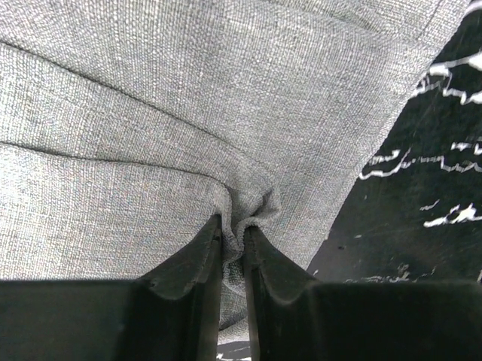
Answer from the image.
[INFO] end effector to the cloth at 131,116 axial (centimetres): 1.5
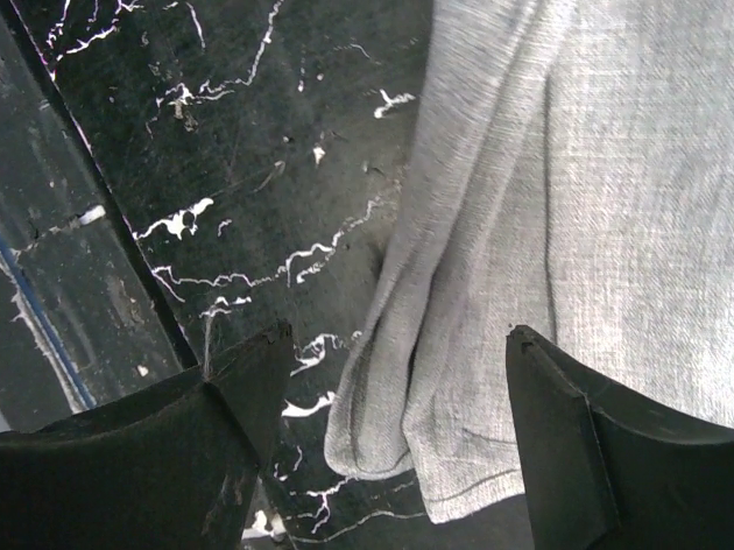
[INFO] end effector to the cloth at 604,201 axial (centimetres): 4.4
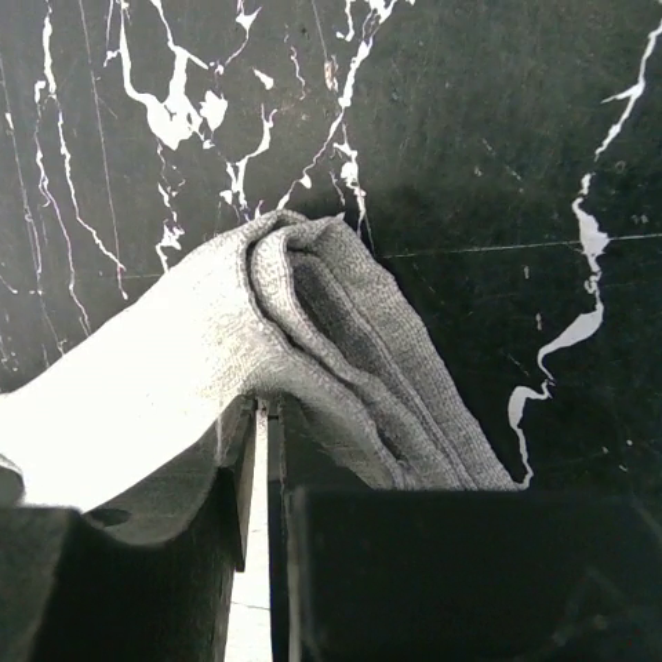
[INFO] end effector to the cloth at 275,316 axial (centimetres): 0.9
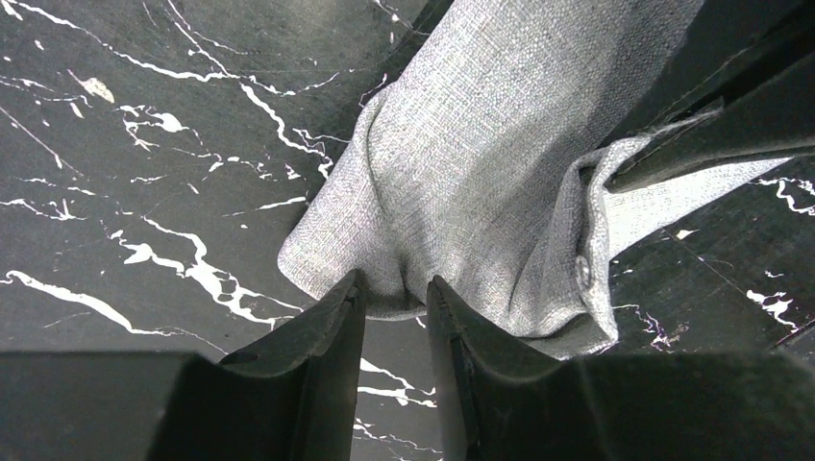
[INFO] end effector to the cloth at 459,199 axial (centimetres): 1.8
